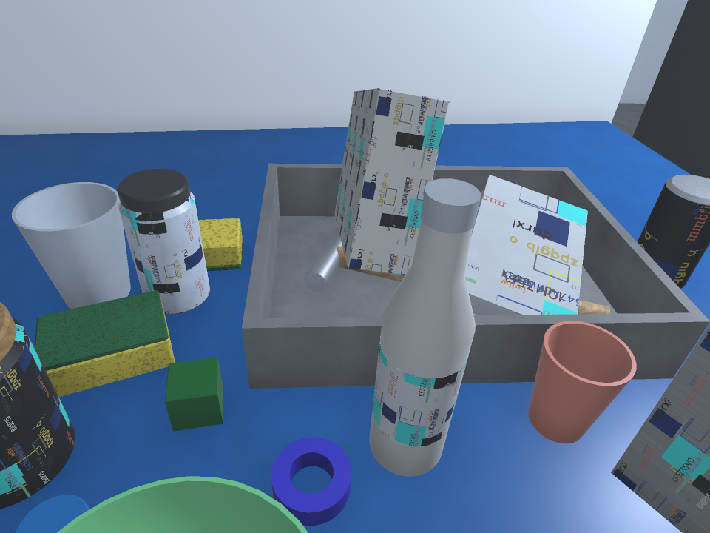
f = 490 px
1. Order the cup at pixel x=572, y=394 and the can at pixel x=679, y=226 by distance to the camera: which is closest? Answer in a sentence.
It looks like the cup is nearer.
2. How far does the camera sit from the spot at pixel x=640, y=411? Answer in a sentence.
I'd estimate 43.7 cm.
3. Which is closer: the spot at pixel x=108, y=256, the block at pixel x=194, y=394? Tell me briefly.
The block at pixel x=194, y=394, by the look of it.
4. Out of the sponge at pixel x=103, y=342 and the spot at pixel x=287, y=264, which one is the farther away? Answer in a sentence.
It would be the spot at pixel x=287, y=264.
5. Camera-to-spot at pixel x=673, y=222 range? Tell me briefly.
Depth: 53.1 cm.
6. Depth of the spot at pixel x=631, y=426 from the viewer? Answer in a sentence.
Its depth is about 42.4 cm.
